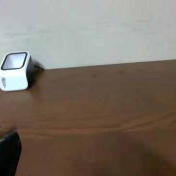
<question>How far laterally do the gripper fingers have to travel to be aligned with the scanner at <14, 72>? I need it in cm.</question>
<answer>left by 24.4 centimeters</answer>
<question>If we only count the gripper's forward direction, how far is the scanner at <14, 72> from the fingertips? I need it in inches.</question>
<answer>approximately 14.1 inches</answer>
